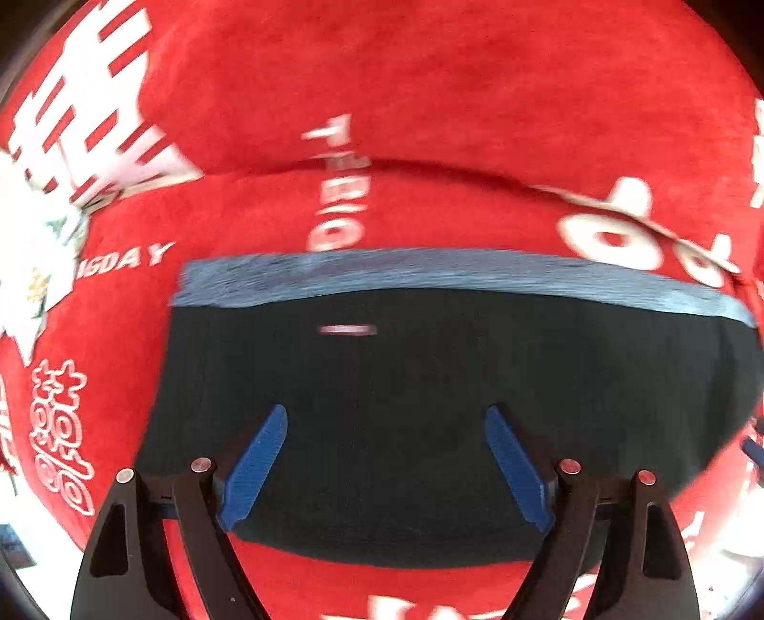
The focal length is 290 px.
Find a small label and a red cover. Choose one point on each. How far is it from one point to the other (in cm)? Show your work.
Small label: at (347, 329), depth ~ 17.2 cm
Red cover: at (454, 96), depth ~ 16.6 cm
Gap across the image ~ 18.9 cm
Depth gap = 17.2 - 16.6 = 0.6 cm
Distance = sqrt(gap across the image**2 + depth gap**2) = sqrt(18.9**2 + 0.6**2) = 18.9 cm
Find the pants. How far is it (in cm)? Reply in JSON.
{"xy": [430, 406], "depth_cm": 15.6}
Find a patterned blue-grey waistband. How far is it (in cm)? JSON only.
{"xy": [430, 277], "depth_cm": 18.1}
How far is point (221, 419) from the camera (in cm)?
15.9
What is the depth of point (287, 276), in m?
0.184
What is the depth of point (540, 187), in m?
0.221
